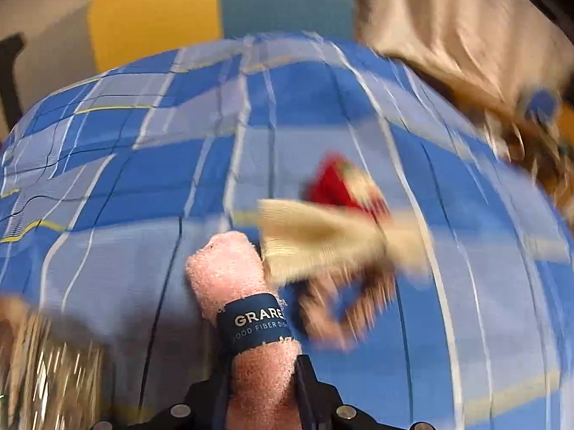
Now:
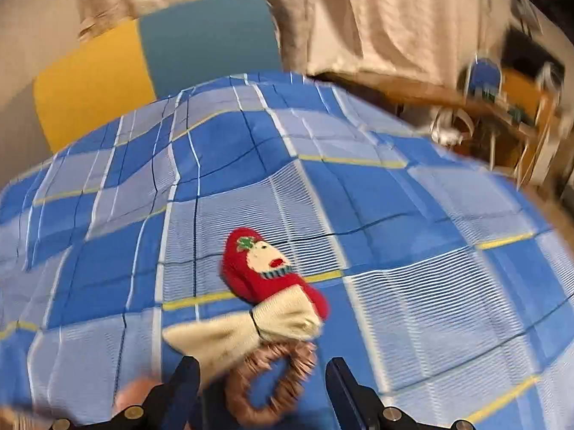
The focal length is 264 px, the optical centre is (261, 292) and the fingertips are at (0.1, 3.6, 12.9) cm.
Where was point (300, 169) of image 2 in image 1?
[384, 126]
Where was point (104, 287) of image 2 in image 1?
[155, 193]
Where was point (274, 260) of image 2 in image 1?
[370, 189]
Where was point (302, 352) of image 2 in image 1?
[388, 280]
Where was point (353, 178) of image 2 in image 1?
[432, 152]
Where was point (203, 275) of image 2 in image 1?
[279, 195]
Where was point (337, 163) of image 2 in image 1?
[417, 135]
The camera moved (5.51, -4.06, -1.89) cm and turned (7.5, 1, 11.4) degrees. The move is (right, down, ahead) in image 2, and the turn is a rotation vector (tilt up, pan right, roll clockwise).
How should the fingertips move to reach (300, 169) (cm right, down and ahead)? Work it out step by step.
In image 1: (384, 126)
Lens distortion: too large to triangulate
Depth ≈ 28.7 cm
Right of the camera ≈ 4.6 cm
Down from the camera ≈ -14.7 cm
From the fingertips = (right, down, depth) - fingertips = (4.6, -14.7, 28.7) - (0.1, 3.6, 12.9) = (4.5, -18.3, 15.8) cm
Would closing now pinch that exact spot? no
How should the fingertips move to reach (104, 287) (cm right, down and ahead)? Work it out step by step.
In image 1: (155, 193)
Lens distortion: too large to triangulate
Depth ≈ 25.9 cm
Right of the camera ≈ -17.7 cm
Down from the camera ≈ -0.5 cm
From the fingertips = (right, down, depth) - fingertips = (-17.7, -0.5, 25.9) - (0.1, 3.6, 12.9) = (-17.8, -4.1, 13.0) cm
Would closing now pinch that exact spot? no
